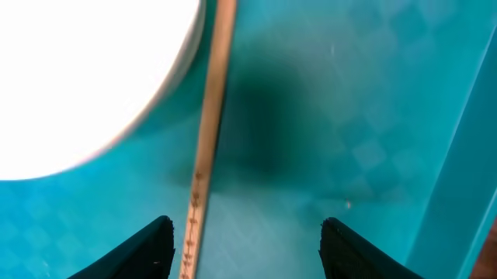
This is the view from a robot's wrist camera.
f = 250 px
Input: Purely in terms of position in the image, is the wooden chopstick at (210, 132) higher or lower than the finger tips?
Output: higher
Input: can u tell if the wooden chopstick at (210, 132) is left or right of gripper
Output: left
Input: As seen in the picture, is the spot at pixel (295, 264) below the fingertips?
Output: yes
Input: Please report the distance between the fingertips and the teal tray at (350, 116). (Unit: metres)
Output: roughly 0.063 m
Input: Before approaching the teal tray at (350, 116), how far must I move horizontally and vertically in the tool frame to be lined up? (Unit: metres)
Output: right: 0.044 m, up: 0.036 m
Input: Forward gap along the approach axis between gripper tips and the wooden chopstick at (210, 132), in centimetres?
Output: roughly 2.9 cm
